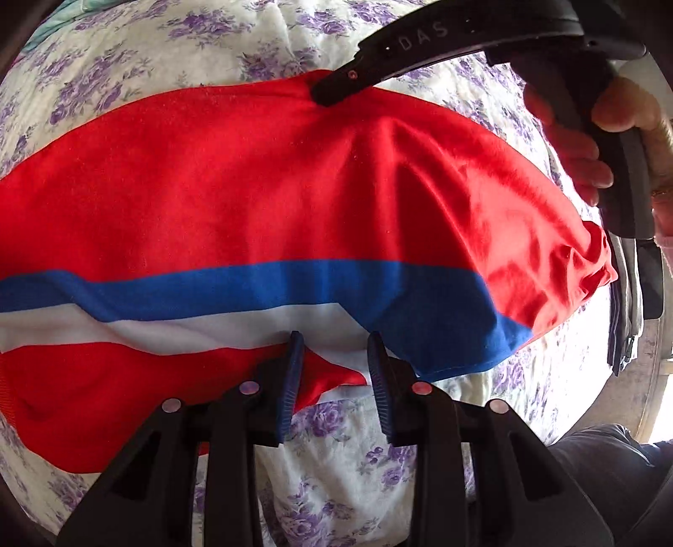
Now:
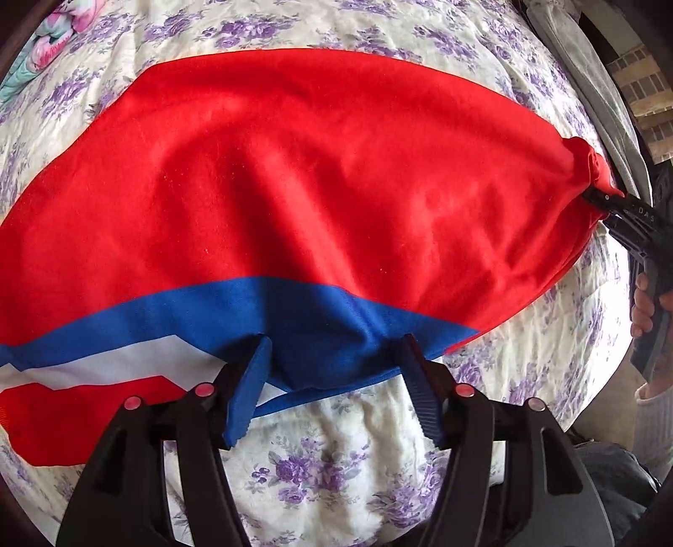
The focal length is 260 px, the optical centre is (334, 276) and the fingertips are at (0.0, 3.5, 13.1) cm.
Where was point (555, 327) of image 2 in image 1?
[561, 349]
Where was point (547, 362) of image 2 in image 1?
[556, 373]
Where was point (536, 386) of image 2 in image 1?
[548, 392]
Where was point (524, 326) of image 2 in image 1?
[547, 343]
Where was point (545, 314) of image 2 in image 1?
[557, 338]
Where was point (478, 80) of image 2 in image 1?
[536, 162]
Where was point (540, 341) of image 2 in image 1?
[554, 357]
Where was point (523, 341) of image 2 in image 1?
[546, 354]
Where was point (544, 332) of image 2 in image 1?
[556, 351]
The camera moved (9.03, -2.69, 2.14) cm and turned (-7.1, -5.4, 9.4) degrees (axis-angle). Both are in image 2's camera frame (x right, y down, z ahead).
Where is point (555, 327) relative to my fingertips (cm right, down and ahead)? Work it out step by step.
In image 1: (561, 349)
Lens distortion: too large to triangulate
Depth by eye ≈ 14.4 cm
Right of the camera ≈ 17.1 cm
Down from the camera ≈ 3.9 cm
From the fingertips = (right, down, depth) - fingertips = (17.1, 3.9, 14.4) - (0.0, 3.5, 13.1) = (17.1, 0.4, 1.3) cm
Between the fingers? no
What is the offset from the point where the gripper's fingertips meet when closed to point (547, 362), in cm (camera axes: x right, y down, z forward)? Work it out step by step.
In image 1: (556, 373)
Lens distortion: too large to triangulate
Depth by eye ≈ 14.1 cm
Right of the camera ≈ 16.3 cm
Down from the camera ≈ 6.6 cm
From the fingertips = (right, down, depth) - fingertips = (16.3, 6.6, 14.1) - (0.0, 3.5, 13.1) = (16.3, 3.1, 1.0) cm
Between the fingers? no
